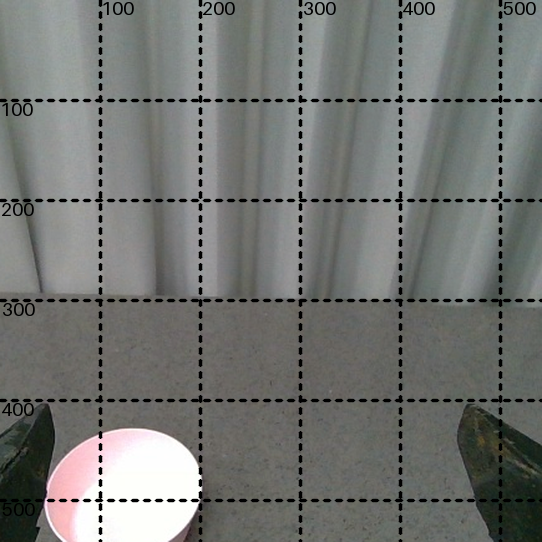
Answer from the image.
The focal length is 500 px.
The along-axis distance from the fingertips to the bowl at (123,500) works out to 0.212 metres.
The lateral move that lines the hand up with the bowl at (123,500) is 0.079 metres left.
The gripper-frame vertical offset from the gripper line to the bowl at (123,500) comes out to 0.293 metres down.
